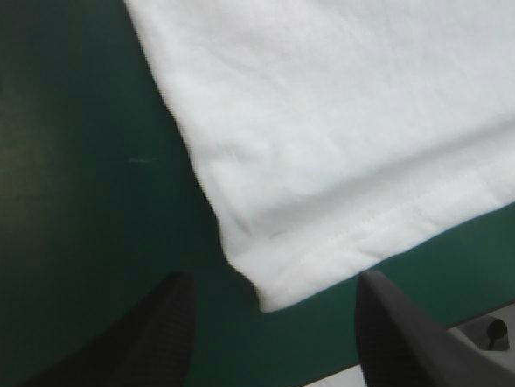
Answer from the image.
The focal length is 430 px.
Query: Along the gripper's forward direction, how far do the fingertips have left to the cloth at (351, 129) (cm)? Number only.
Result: 6.3
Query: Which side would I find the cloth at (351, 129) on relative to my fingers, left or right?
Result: right
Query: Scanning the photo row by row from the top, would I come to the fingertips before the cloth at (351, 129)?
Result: no
